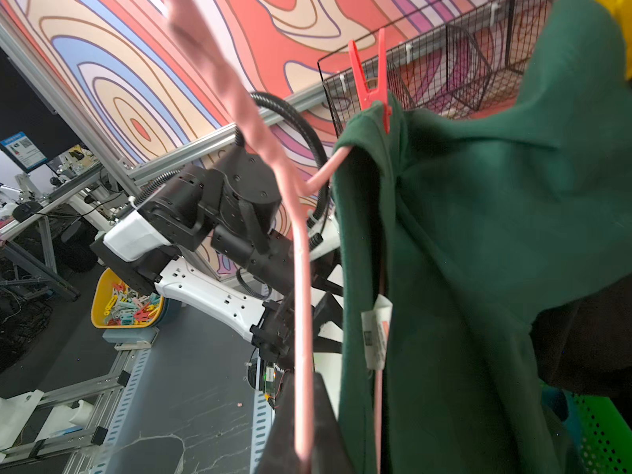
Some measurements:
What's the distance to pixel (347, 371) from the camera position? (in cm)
8.0 centimetres

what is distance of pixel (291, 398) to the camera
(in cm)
7.4 centimetres

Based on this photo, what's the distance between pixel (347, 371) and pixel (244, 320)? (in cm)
41.4 centimetres

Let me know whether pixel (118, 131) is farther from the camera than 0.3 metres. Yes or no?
yes

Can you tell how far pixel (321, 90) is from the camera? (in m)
0.538 metres

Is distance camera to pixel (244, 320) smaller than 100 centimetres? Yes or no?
yes

